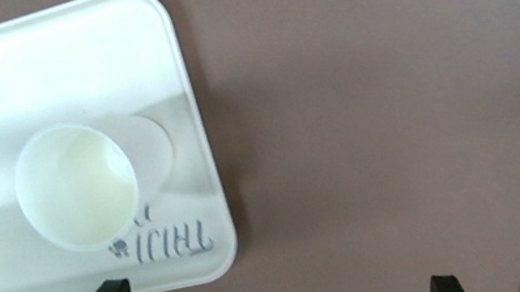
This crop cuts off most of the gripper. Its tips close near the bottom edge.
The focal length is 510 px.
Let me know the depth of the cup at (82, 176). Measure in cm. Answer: ~33.2 cm
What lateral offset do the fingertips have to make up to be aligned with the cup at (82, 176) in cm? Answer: left by 14.0 cm
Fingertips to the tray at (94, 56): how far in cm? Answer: ~26.1 cm
